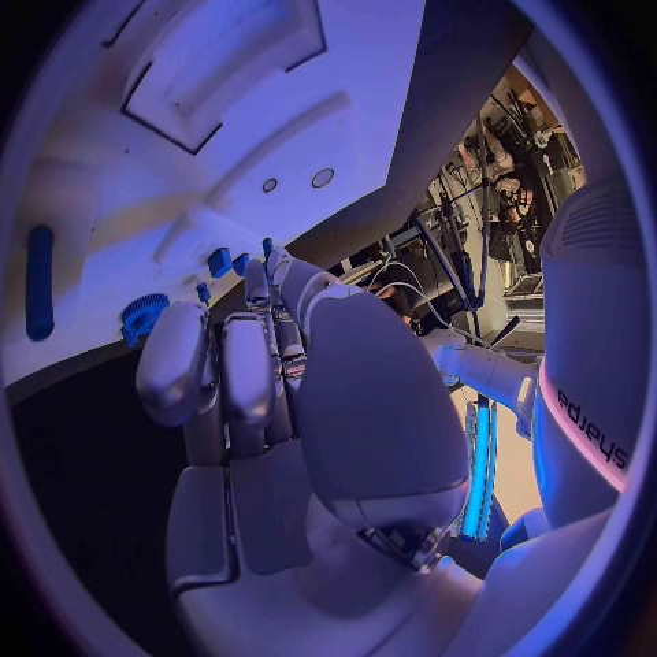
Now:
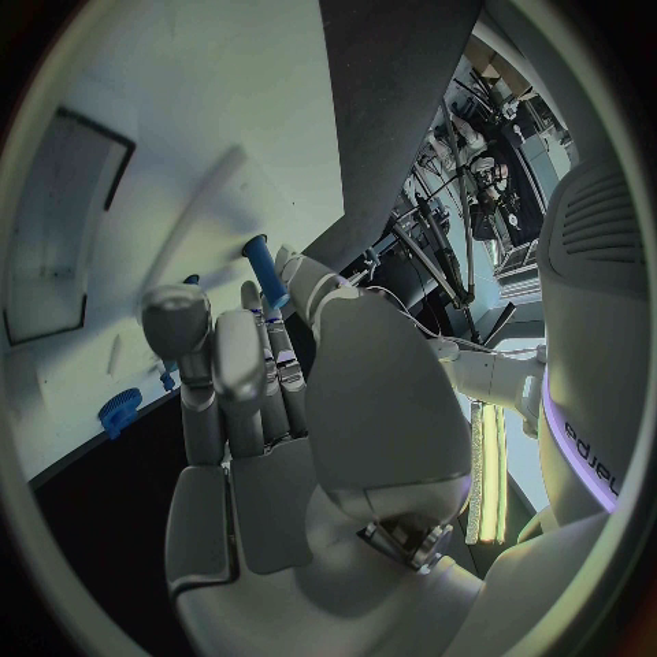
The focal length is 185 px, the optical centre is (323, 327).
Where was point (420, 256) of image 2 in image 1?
[439, 253]
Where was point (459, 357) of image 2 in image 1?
[465, 349]
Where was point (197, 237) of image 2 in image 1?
[295, 145]
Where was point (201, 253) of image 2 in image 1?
[289, 163]
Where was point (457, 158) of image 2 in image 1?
[485, 171]
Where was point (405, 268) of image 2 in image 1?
[421, 265]
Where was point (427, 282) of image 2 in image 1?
[442, 283]
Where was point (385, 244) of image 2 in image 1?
[403, 237]
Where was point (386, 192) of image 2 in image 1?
[420, 178]
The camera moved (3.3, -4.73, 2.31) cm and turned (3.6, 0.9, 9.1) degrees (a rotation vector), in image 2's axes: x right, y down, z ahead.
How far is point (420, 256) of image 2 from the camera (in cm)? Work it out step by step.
In image 1: (439, 253)
Lens distortion: too large to triangulate
Depth: about 54.3 cm
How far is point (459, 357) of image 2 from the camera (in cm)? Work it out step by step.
In image 1: (465, 349)
Lens distortion: too large to triangulate
Depth: about 36.4 cm
